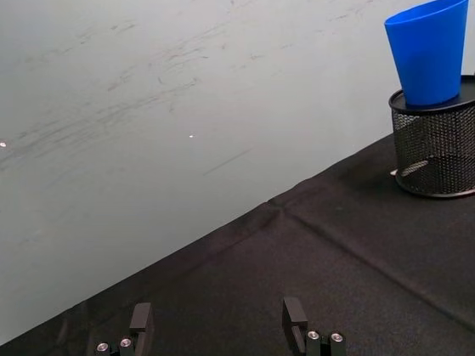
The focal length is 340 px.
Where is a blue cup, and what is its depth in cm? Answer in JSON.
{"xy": [428, 53], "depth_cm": 28.8}
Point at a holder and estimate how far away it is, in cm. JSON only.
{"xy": [437, 147], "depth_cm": 31.4}
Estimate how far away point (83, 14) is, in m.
0.573
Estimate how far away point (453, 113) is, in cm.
29.3
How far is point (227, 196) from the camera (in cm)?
77.2
